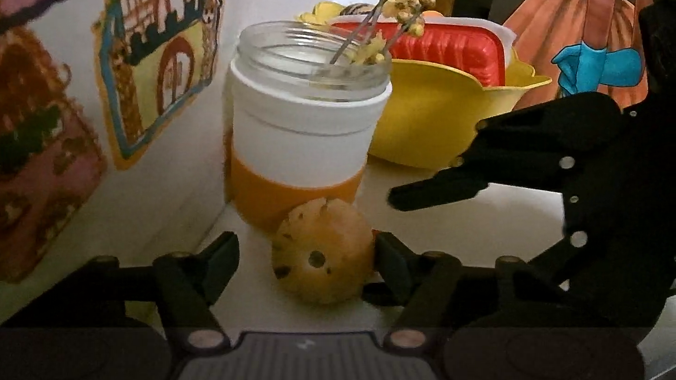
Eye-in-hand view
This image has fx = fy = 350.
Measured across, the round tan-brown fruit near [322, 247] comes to 0.045 m.
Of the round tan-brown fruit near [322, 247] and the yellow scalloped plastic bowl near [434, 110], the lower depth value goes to the round tan-brown fruit.
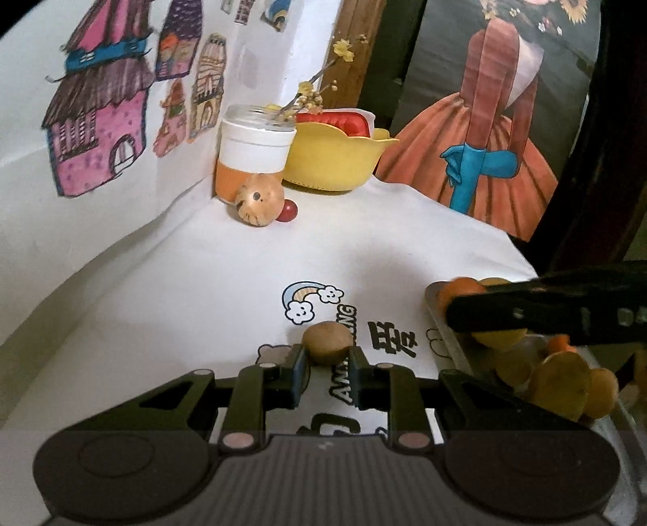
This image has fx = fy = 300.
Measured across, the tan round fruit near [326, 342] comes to 0.029 m.
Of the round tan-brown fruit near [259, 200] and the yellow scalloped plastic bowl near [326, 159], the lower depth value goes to the round tan-brown fruit.
